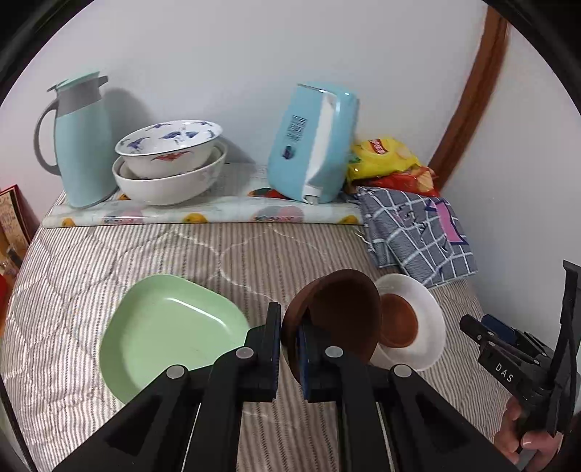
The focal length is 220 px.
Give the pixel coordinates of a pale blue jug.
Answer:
(84,145)

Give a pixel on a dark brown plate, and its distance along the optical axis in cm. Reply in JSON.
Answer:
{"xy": [337, 316], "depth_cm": 12.9}

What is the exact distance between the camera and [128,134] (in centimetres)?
32.5

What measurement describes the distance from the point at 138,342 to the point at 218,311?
9.7 cm

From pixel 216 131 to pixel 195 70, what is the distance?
144mm

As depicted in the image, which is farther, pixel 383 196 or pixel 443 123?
pixel 443 123

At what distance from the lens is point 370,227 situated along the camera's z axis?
34.1 centimetres

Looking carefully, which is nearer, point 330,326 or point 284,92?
point 330,326

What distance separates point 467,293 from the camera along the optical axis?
1.147 ft

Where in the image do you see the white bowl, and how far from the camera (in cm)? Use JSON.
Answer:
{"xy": [429, 320], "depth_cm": 23.7}

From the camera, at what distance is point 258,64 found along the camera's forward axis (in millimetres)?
297

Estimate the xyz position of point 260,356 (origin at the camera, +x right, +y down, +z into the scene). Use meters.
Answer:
(-0.010, 0.038, 0.076)

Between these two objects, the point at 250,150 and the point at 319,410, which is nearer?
the point at 319,410

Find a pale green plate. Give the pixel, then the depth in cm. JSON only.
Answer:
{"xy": [170, 326], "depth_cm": 19.9}

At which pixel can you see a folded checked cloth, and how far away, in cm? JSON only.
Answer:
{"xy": [417, 232], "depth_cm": 34.8}

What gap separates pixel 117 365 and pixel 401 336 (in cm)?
31.6

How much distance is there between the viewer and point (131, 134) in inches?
11.07

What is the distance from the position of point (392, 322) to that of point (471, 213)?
0.473 metres

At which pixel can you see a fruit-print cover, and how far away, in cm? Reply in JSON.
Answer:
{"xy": [203, 214], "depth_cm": 30.4}

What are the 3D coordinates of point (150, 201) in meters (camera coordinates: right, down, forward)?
(-0.196, -0.074, 0.271)

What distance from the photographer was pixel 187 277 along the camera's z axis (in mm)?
258

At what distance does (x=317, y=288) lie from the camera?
109mm

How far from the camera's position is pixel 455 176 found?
48.8 cm
